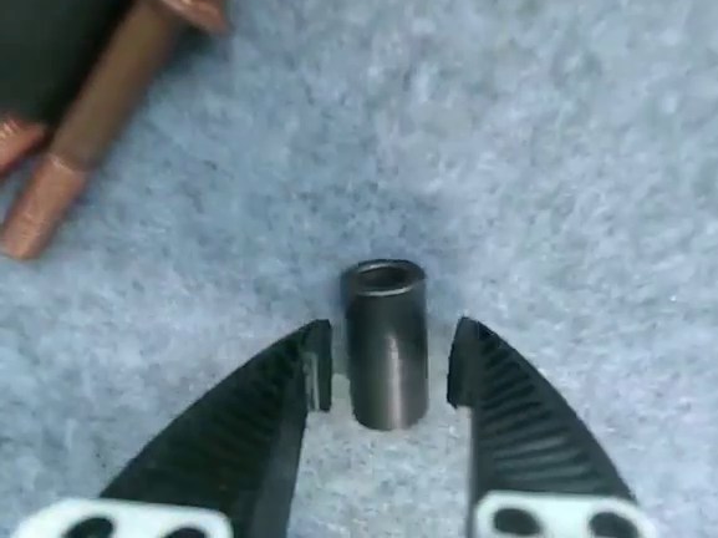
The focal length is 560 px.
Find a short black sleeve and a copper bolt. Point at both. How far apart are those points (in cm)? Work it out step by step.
Short black sleeve: at (387, 309), depth: about 11.1 cm
Copper bolt: at (125, 59), depth: about 10.0 cm
Gap across the image: about 6.5 cm
Depth gap = 11.1 - 10.0 = 1.1 cm
Straight-line distance = sqrt(gap across the image^2 + depth gap^2) = sqrt(6.5^2 + 1.1^2) = 6.6 cm
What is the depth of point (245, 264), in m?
0.13
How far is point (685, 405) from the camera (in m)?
0.14
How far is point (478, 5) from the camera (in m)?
0.11
